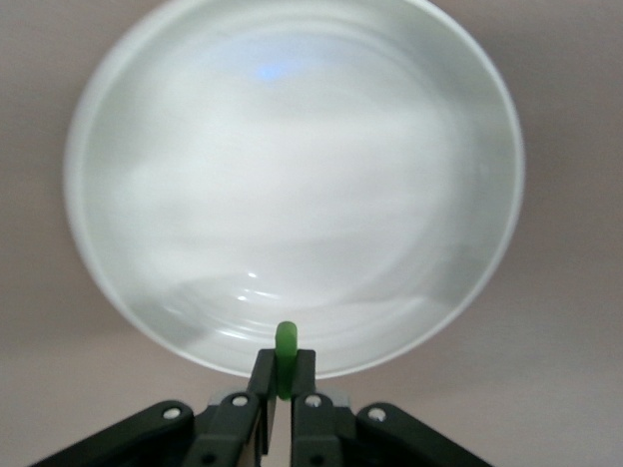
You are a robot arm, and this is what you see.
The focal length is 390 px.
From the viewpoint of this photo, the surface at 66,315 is twenty-two centimetres away.
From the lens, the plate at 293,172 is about eighteen centimetres away.
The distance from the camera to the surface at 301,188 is nineteen centimetres.
